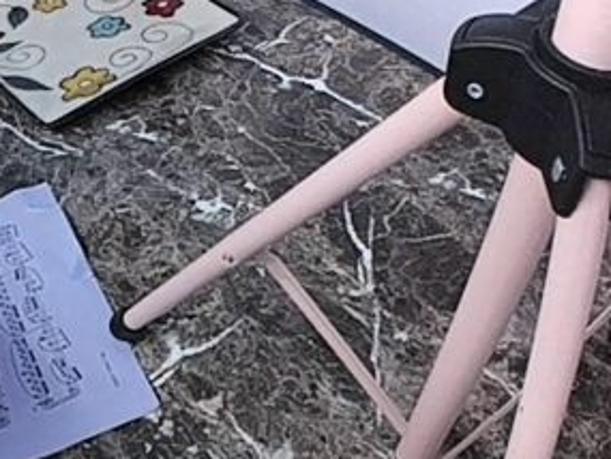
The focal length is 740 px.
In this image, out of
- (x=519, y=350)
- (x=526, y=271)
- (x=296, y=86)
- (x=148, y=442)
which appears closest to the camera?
(x=526, y=271)

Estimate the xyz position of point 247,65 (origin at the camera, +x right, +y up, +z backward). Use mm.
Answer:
(-47, 140, -620)

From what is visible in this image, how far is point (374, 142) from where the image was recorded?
22.8 cm

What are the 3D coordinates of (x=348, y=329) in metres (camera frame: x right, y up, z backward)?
(0.027, -0.061, -0.454)

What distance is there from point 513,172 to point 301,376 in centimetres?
25.3

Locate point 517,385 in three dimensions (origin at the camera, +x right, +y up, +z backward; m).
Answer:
(0.134, -0.092, -0.437)

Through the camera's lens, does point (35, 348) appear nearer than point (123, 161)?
Yes

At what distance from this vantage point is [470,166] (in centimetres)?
55.7

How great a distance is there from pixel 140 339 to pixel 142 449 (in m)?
0.07

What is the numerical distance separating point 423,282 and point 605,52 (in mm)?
329

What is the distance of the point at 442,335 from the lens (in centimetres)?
45.7

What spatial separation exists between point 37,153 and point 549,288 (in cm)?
45.2

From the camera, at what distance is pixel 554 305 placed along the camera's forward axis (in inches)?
7.06

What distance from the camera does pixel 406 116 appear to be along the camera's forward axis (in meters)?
0.21

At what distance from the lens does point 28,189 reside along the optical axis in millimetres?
511

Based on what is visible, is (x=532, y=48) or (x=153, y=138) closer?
(x=532, y=48)

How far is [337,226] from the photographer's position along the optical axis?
0.51 metres

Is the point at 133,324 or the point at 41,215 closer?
the point at 133,324

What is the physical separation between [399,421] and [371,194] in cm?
20.9

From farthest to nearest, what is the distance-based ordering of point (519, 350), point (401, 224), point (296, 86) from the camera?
point (296, 86) → point (401, 224) → point (519, 350)

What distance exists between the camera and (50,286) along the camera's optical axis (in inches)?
18.00

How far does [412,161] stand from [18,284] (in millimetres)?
300

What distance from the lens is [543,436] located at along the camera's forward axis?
0.19m
